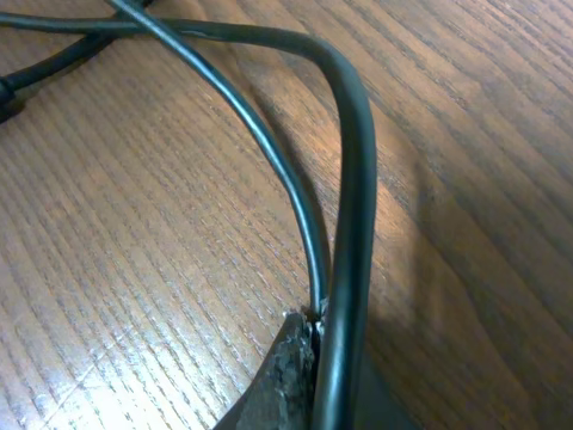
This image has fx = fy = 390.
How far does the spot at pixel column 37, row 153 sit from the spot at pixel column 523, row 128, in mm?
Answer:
About 146 mm.
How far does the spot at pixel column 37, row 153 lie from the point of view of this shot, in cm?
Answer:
11.6 cm from the camera.
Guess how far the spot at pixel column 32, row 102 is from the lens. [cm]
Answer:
It's roughly 12.3 cm from the lens.
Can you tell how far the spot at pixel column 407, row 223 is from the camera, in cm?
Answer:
Close to 10.6 cm.
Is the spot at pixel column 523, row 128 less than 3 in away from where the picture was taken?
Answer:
No
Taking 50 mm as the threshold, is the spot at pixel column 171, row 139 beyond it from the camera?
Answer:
Yes
